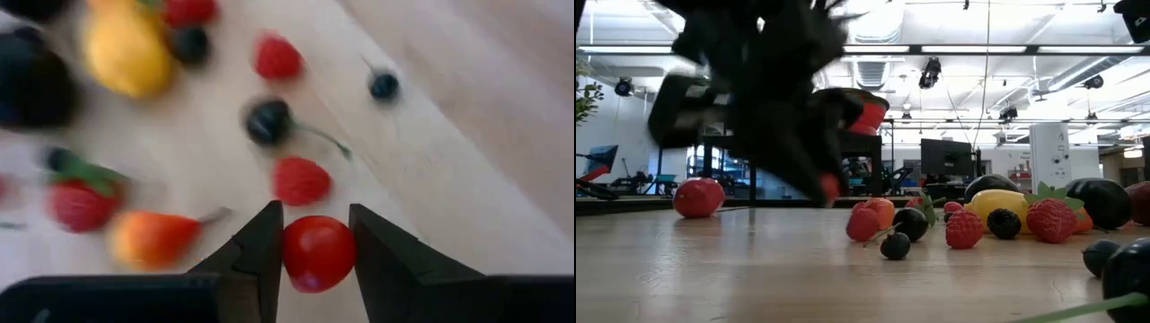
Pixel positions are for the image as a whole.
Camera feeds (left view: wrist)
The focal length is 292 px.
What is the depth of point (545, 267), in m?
0.111
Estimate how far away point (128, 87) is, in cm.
15.4
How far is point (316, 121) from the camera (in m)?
0.147
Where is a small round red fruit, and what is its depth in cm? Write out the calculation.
Pixel: (318, 254)
Edge pixels: (319, 215), (319, 291)
Size in the image = 291 - 215 = 76 px
True size ≈ 2.3 cm
Depth = focal length * true size / size in the image = 292 * 2.3 / 76 = 8.8 cm
